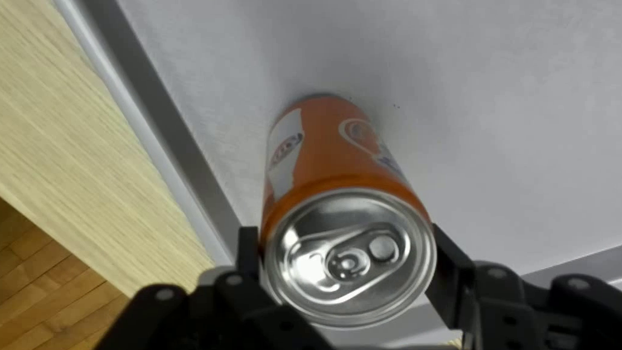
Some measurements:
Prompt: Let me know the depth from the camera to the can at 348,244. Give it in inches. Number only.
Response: 5.5

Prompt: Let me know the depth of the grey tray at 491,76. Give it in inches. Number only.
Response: 8.2

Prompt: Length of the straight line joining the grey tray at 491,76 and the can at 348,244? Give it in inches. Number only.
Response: 5.1

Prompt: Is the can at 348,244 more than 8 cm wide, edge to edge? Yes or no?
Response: no

